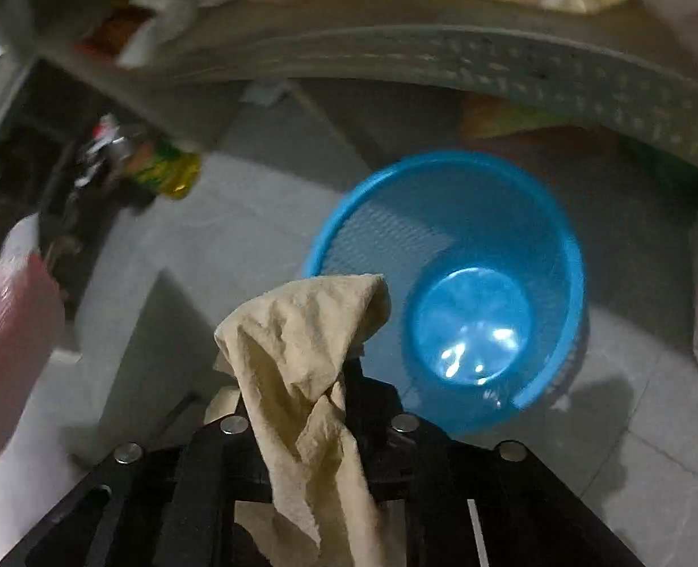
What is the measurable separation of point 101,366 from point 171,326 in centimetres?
47.4

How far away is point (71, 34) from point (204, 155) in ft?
1.83

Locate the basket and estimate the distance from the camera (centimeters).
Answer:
(559, 240), 24.4 centimeters

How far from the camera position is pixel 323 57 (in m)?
0.25

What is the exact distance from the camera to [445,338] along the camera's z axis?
16.66 inches

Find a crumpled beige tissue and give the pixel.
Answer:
(298, 331)

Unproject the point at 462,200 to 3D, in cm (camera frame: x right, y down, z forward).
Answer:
(11.9, -8.5, 34.6)

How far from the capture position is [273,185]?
2.468ft

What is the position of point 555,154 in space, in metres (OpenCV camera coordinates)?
(0.319, -0.192, 0.444)

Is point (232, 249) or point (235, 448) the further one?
point (232, 249)

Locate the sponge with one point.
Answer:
(4, 326)

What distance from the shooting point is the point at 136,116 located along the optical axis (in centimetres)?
75.9

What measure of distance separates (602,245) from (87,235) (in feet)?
5.58

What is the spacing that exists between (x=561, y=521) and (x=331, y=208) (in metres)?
0.64

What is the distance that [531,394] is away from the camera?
0.23 metres

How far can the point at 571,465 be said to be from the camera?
34.2 centimetres

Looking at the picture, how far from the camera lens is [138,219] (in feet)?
3.59

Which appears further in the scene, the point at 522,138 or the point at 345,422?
the point at 522,138

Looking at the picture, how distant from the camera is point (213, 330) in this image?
732 mm

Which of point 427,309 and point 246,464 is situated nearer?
point 246,464
